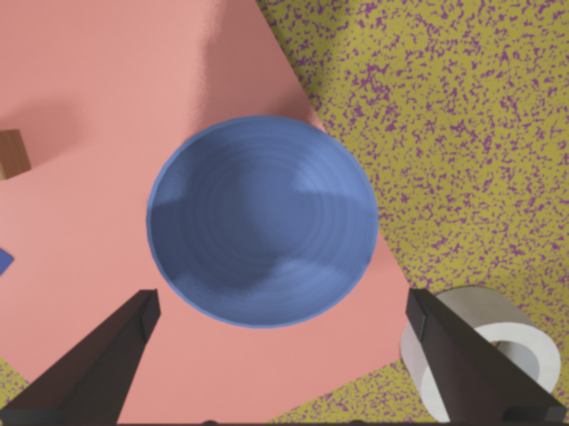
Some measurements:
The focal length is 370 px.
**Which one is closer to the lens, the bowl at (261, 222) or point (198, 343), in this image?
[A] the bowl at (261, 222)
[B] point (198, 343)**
[A]

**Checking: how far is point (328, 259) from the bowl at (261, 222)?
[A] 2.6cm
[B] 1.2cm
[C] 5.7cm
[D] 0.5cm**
[C]

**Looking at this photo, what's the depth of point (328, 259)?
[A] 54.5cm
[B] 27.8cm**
[B]

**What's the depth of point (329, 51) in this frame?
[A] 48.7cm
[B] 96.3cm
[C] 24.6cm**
[C]

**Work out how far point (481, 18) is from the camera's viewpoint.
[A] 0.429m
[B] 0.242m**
[B]

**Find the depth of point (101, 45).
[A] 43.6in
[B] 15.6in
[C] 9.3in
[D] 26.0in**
[C]

